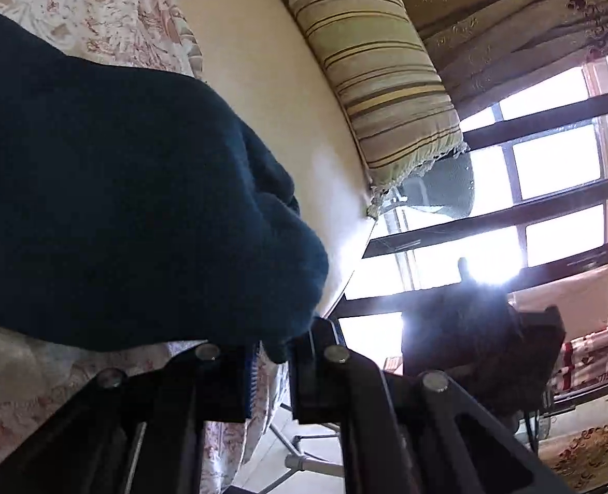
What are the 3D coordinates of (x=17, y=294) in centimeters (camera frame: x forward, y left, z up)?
(6.5, 8.2, -1.7)

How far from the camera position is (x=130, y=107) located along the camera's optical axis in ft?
0.27

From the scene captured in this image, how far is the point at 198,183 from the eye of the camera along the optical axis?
3.27 inches

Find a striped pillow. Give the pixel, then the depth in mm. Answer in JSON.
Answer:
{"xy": [374, 54], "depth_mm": 437}

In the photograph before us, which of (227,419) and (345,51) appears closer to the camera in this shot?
(227,419)

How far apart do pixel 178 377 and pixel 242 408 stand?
1.7cm

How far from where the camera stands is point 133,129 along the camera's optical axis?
8.1 centimetres

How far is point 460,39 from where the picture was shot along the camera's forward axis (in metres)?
0.68

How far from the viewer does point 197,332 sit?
0.09m

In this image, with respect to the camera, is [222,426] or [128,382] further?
[222,426]

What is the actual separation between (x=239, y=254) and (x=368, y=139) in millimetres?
460

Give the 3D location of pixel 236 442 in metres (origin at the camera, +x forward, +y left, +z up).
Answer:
(0.128, 0.029, -0.093)

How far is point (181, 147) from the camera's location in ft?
0.28

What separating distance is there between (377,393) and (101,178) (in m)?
0.09

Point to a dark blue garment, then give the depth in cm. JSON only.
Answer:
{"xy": [62, 173], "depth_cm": 7.1}

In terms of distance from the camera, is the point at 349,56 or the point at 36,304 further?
the point at 349,56

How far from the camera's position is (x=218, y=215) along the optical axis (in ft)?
0.27

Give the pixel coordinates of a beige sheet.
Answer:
(260, 70)

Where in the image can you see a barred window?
(554, 179)

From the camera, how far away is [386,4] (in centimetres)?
43.4

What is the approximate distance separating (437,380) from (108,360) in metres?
0.11
